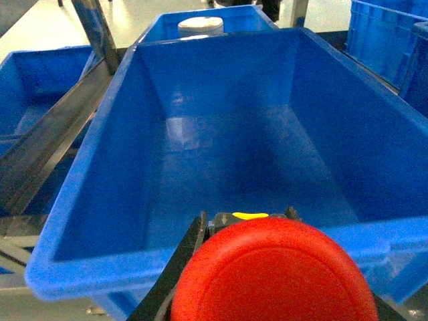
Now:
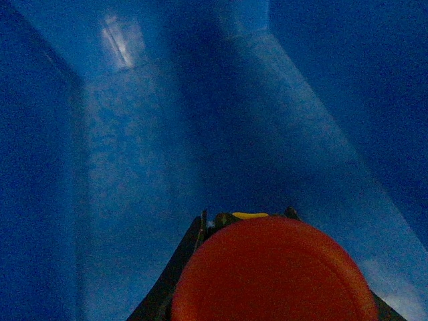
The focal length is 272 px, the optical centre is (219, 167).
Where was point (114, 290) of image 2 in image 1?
[166, 221]
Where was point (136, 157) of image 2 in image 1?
[192, 160]
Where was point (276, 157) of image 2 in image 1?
[279, 171]
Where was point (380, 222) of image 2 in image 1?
[338, 211]
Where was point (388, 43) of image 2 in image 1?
[341, 107]
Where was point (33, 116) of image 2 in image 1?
[145, 123]
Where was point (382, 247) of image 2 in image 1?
[336, 224]
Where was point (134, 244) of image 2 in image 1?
[183, 201]
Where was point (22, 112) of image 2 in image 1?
[142, 119]
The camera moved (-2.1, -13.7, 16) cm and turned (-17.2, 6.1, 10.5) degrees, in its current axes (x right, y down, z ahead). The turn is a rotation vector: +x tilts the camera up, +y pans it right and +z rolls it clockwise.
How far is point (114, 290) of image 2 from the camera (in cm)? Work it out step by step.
In image 1: (166, 221)
Lens distortion: small
Without the rotation = (166, 221) rotated by (17.2, -6.1, -10.5) degrees = (140, 151)
Parallax in y = 151 - 290 = -139 px
Pixels from centre = 151 - 167 = -16 px
Depth = (focal length * move down - pixels from centre * move ahead) / parallax = (272 * (-13.7) - (-16) * 16) / (-139) = (-3726.4 - (-256)) / (-139) = -3470.4 / (-139) = 25.0 cm
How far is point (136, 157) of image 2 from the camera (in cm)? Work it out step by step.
In image 1: (192, 160)
Lens distortion: small
Without the rotation = (192, 160) rotated by (17.2, -6.1, -10.5) degrees = (151, 83)
Parallax in y = 83 - 157 = -74 px
Pixels from centre = 83 - 167 = -84 px
Depth = (focal length * move down - pixels from centre * move ahead) / parallax = (272 * (-13.7) - (-84) * 16) / (-74) = (-3726.4 - (-1344)) / (-74) = -2382.4 / (-74) = 32.2 cm
